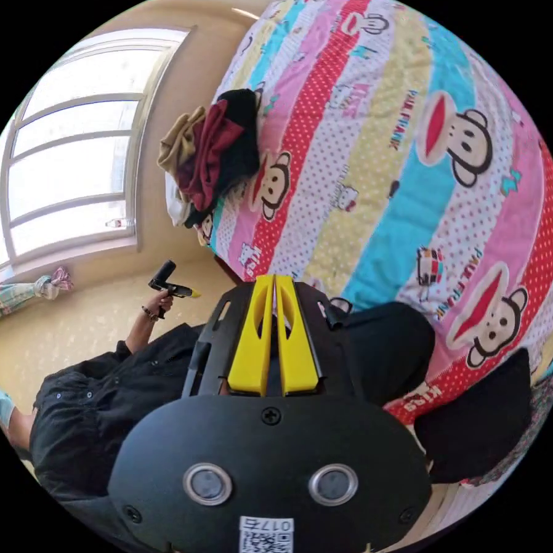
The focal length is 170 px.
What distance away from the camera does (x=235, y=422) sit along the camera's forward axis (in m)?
0.04

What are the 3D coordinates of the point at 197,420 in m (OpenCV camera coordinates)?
(-0.025, 0.045, 0.039)

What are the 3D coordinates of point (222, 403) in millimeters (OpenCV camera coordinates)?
(-18, 41, 45)

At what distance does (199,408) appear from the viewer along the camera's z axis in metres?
0.04

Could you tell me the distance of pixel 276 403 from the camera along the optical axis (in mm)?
46

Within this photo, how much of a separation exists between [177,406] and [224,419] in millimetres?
17

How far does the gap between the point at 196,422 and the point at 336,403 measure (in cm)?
4.6

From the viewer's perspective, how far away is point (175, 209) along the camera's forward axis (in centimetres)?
49.2

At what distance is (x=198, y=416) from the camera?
0.131 feet

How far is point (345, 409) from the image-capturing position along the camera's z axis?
43mm

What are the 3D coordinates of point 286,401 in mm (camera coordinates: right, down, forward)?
(4, 41, 47)

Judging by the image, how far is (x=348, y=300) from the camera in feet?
0.97

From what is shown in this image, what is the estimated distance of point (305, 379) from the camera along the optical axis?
0.195 feet

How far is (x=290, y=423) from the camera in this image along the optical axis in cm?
4.1

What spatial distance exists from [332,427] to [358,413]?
10 millimetres
